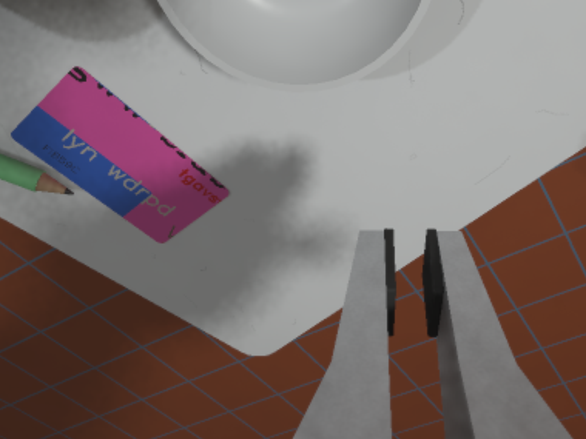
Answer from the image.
Seen from the camera, the surface at x=559, y=139 lies at a depth of 22.8 cm.
Seen from the camera, the surface at x=503, y=37 lies at a depth of 20.2 cm.
Seen from the camera, the card at x=117, y=157 lies at a depth of 25.8 cm.
Seen from the camera, the surface at x=242, y=408 lies at a depth of 39.3 cm.
Seen from the camera, the surface at x=130, y=177 lies at a depth of 26.5 cm.
Seen from the camera, the surface at x=421, y=251 lies at a depth of 27.9 cm.
Taking depth into account, the surface at x=287, y=123 and the surface at x=503, y=37 are 9.7 cm apart.
Seen from the camera, the surface at x=121, y=110 lies at a depth of 24.2 cm.
